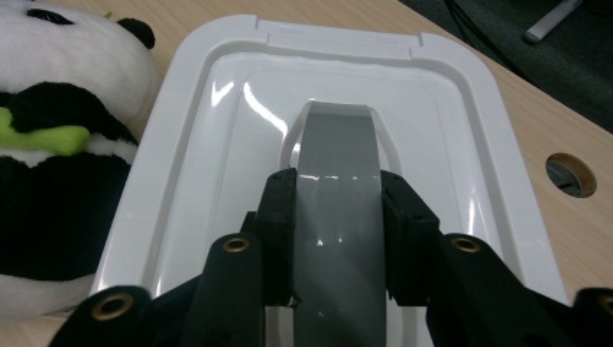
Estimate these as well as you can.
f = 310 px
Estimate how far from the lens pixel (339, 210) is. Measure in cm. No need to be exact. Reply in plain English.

It's roughly 9 cm from the lens.

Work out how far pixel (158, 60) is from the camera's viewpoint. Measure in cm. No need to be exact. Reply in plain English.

Roughly 33 cm.

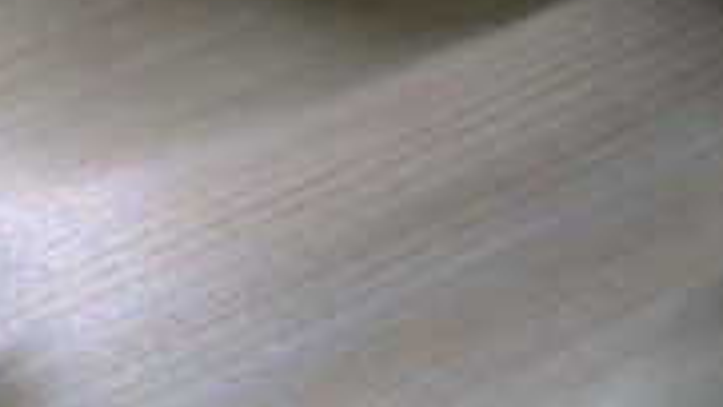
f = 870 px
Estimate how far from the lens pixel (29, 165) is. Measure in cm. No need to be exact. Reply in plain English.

It's roughly 11 cm from the lens.

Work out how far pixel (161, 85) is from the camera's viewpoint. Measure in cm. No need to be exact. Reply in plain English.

Roughly 12 cm.

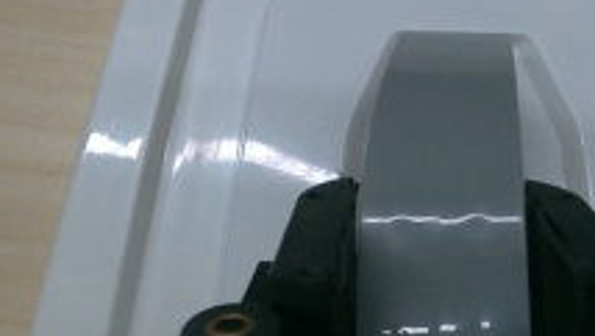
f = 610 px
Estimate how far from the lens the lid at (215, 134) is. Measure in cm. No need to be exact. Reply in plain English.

It's roughly 15 cm from the lens.

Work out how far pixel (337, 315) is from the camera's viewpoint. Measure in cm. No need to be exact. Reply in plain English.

Roughly 8 cm.

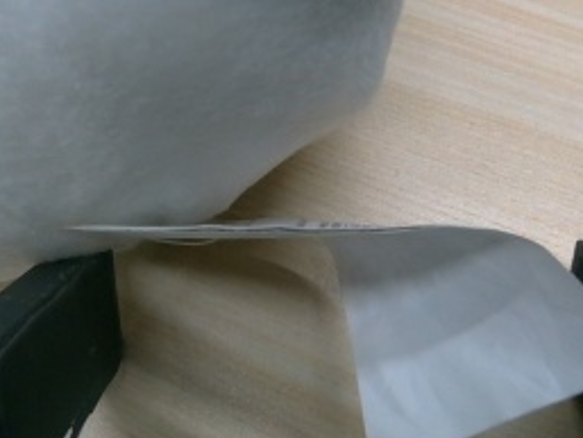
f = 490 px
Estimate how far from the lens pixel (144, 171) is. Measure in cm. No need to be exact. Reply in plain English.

It's roughly 7 cm from the lens.

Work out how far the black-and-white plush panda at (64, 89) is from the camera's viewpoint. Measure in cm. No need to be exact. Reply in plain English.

Roughly 6 cm.

